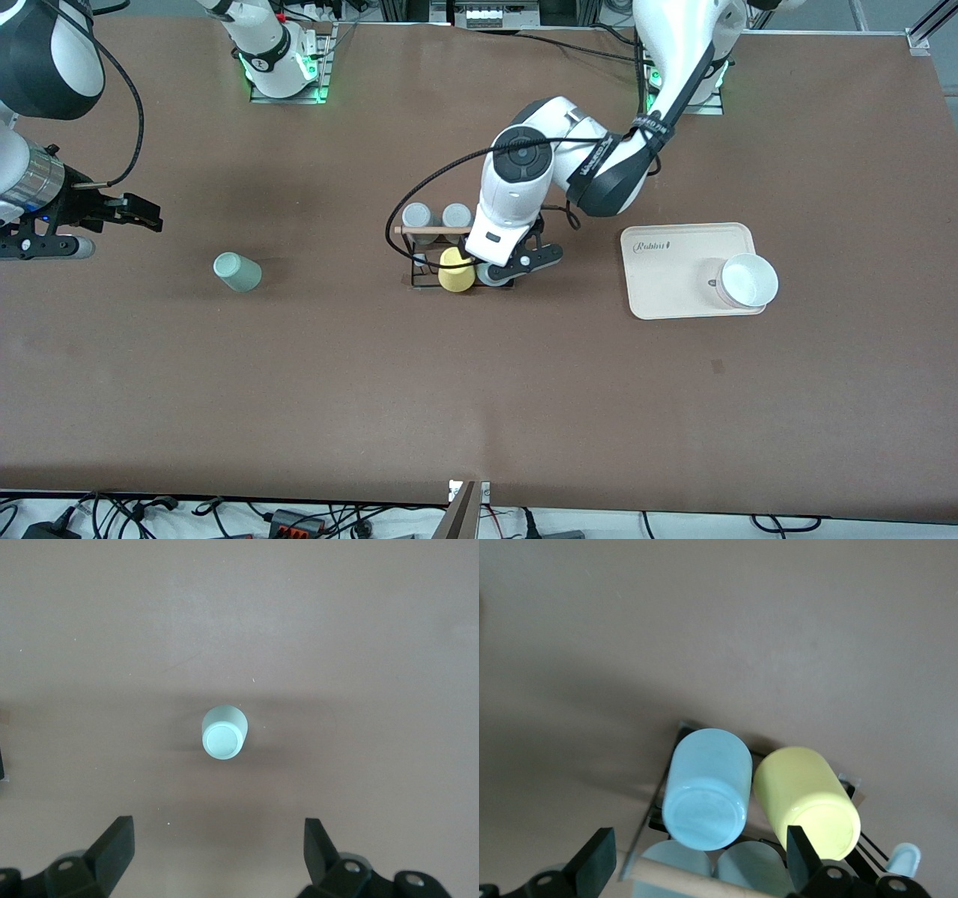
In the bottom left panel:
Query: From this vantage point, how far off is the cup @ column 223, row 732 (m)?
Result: 0.398
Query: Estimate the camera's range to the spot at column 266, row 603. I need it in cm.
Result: 44.1
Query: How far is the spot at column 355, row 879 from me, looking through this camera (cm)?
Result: 9.8
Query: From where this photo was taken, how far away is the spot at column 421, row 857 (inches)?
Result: 21.4
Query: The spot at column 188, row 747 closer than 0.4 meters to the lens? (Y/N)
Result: N.
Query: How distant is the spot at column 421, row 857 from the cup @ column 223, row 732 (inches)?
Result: 18.2
